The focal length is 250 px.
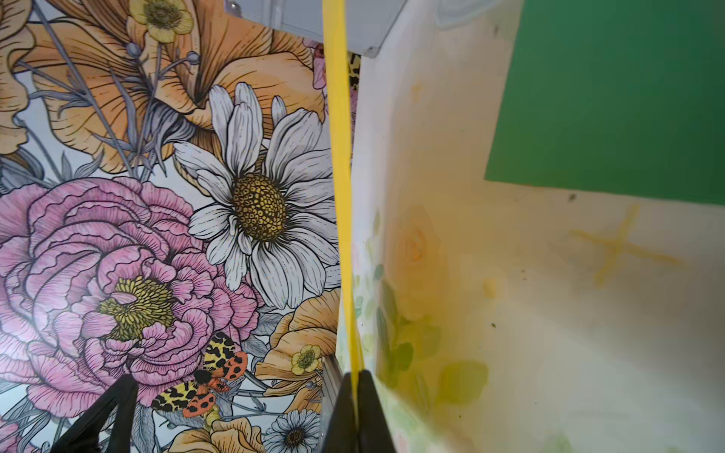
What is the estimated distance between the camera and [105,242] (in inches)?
13.59

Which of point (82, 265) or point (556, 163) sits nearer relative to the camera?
point (556, 163)

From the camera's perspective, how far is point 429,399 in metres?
0.205

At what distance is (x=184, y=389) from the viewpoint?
425 millimetres

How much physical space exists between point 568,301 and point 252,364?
18.94 inches

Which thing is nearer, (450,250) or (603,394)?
(603,394)

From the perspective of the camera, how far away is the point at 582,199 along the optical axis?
11.1cm

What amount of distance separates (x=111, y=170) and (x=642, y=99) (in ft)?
1.603

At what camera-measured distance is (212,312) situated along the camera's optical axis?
41.4 centimetres

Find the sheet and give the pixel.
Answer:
[341, 196]

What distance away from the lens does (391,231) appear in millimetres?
258

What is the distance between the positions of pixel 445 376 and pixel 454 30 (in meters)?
0.234

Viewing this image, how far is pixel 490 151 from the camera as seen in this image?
0.503ft

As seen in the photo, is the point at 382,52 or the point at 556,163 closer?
the point at 556,163

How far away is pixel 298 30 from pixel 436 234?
0.237 metres

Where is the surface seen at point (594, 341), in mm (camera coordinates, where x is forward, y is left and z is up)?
(107, -101, -41)

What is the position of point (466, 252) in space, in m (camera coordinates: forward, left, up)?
(0.169, -0.074, -0.010)

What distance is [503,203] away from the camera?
0.144 metres
